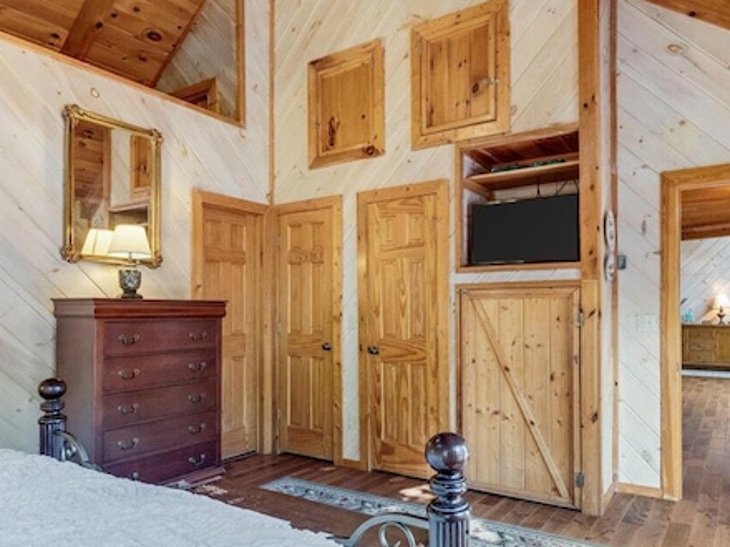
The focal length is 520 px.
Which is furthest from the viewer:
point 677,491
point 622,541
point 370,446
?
point 370,446

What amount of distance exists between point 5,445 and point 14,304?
0.81m

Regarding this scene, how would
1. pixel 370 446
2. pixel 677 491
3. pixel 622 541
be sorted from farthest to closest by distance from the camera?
1. pixel 370 446
2. pixel 677 491
3. pixel 622 541

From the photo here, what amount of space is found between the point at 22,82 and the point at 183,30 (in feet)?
6.36

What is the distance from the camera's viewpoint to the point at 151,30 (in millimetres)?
4820

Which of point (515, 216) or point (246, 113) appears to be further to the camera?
point (246, 113)

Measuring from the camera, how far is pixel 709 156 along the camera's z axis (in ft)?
10.8

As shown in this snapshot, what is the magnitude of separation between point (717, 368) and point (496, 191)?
8164 mm

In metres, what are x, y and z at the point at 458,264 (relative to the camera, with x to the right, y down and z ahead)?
(0.68, -0.06, 3.71)

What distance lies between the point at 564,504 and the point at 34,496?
2.93 metres

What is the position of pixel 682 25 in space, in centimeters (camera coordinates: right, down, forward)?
(214, -166, 340)

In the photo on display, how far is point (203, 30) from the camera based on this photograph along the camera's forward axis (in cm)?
490

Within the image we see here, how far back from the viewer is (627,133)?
3.58 m

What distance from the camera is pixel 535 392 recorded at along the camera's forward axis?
3330 mm

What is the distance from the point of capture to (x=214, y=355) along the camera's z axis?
370cm

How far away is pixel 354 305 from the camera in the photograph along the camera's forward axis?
4.25 metres

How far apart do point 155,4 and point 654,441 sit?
17.1 ft

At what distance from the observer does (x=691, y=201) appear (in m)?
6.06

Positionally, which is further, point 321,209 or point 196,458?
point 321,209

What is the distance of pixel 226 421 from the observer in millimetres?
4429

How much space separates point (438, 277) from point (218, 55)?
282 centimetres

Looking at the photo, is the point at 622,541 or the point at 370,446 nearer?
the point at 622,541

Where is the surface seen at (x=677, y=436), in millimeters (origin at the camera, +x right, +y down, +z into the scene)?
(2102, 1097, 3255)
